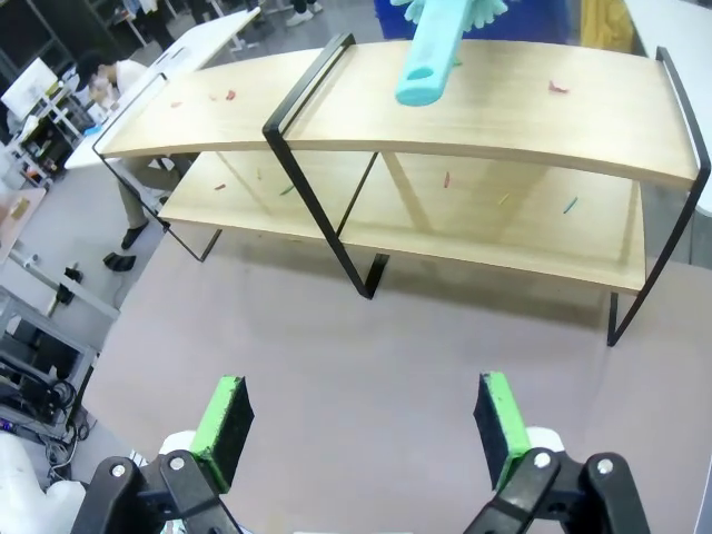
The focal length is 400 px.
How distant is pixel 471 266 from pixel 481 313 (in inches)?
5.93

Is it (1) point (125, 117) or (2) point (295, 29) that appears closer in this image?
(1) point (125, 117)

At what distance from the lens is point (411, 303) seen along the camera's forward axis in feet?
2.102

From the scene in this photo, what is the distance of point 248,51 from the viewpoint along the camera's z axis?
10.592ft

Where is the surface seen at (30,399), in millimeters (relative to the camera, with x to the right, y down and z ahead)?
(-1840, 715, 1657)

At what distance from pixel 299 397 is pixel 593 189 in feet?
1.740

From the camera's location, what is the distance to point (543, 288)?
1.899ft

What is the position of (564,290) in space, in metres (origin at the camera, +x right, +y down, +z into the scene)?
(0.323, 0.027, 0.564)

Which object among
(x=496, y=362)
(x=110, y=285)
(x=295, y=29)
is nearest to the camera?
(x=496, y=362)

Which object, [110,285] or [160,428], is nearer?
[160,428]

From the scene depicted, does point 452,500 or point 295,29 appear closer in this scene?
point 452,500

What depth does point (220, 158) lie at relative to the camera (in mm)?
758

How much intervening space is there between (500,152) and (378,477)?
0.448 metres

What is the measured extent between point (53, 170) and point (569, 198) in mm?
5198

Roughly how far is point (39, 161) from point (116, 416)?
4.599 meters

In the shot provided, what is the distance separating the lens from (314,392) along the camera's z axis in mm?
614

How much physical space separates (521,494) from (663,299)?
2.011 ft

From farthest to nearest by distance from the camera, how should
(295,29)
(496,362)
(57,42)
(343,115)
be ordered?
(57,42), (295,29), (496,362), (343,115)

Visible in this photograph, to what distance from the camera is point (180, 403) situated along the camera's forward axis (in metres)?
0.675

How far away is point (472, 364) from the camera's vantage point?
1.832 ft

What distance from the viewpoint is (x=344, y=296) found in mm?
686

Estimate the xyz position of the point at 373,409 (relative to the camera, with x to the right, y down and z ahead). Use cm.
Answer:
(2.6, 20.1, 57.1)

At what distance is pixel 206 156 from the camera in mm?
781
